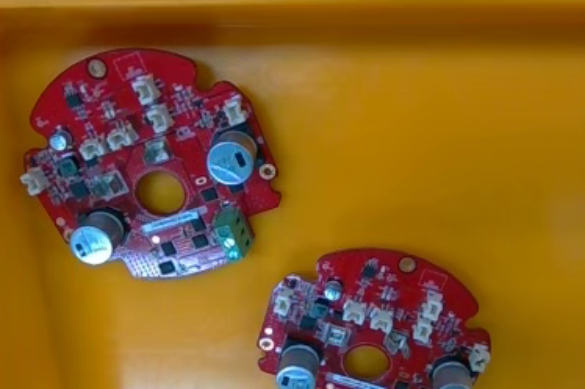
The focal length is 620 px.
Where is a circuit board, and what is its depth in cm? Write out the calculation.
Position in the image: (102, 127)
Endpoints: (43, 147), (269, 182)
Size in the image = √((269 - 43)² + (182 - 147)²) = 229 px
Physical size ≈ 8.5 cm
Depth = focal length × physical size / size in the image = 620 × 8.5 / 229 = 23.0 cm
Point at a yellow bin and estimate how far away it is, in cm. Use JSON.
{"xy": [518, 33], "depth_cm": 21.9}
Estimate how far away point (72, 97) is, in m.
0.218
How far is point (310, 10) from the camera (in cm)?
17.8
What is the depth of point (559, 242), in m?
0.245
